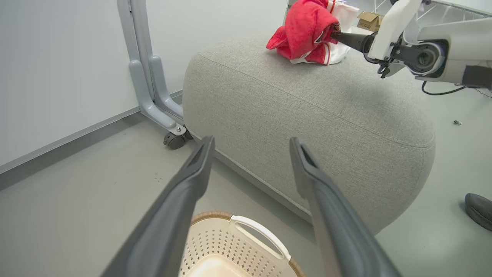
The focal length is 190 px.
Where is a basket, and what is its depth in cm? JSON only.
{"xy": [207, 246], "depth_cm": 37.6}
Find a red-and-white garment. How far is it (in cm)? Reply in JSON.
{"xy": [303, 30], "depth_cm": 32.9}
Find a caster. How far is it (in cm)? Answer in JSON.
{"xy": [175, 141], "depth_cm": 61.8}
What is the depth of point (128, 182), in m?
0.517
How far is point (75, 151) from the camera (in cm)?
56.6
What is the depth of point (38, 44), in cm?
38.0
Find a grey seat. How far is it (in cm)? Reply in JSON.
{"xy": [307, 115], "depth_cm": 32.8}
